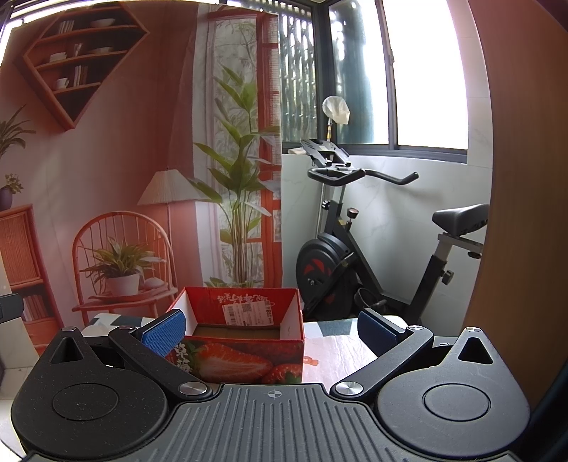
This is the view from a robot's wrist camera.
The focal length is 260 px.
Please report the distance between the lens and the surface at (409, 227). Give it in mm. 1191 mm.
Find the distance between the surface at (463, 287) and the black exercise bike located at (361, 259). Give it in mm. 504 mm.
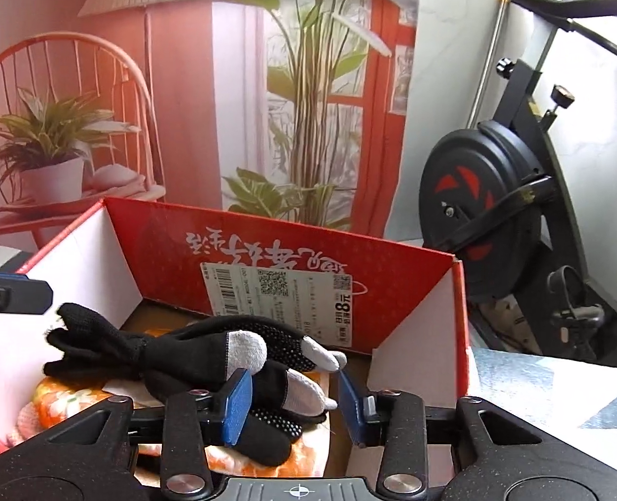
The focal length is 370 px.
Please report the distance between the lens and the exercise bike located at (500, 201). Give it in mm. 771 mm.
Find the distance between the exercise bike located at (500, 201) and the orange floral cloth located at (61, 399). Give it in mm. 870 mm.
